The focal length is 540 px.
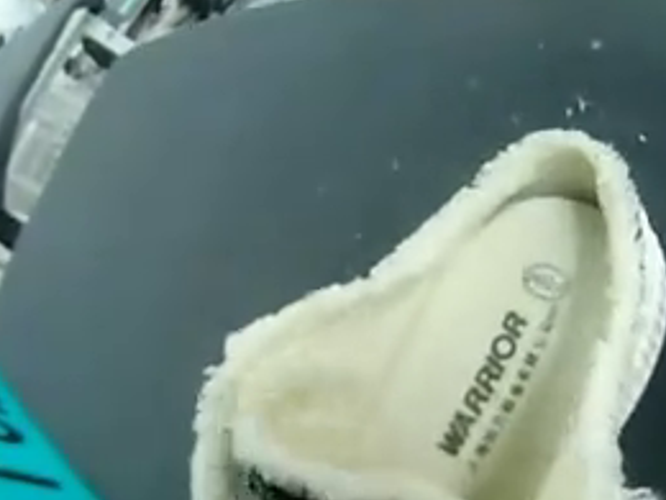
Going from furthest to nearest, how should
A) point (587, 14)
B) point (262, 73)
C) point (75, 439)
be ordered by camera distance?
point (262, 73), point (75, 439), point (587, 14)

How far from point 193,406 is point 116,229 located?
0.196 metres

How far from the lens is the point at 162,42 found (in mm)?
539

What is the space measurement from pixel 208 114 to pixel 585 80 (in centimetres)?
27.3

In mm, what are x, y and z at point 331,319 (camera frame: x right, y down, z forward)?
(0, 18, 137)

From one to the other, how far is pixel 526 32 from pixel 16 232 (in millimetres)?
1180

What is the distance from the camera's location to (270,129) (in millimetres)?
340

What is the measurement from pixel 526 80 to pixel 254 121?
183 millimetres

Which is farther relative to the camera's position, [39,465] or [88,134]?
[88,134]

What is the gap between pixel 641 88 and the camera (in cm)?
20.3

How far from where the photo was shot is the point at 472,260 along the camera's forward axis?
0.168m

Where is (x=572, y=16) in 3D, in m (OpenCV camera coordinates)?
(0.124, -0.122, 0.240)

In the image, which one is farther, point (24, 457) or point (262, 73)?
point (262, 73)

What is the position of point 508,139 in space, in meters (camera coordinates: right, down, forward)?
(0.079, -0.051, 0.233)

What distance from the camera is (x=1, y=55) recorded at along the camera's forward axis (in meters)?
1.577

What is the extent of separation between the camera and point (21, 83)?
1031mm

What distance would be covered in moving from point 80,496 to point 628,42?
1.275 feet

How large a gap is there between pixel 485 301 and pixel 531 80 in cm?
13.5

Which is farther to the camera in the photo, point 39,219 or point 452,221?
point 39,219

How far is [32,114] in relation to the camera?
3.418 feet

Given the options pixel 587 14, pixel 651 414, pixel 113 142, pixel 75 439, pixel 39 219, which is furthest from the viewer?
pixel 39 219

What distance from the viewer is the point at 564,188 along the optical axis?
0.169 meters

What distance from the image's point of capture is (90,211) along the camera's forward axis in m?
0.457
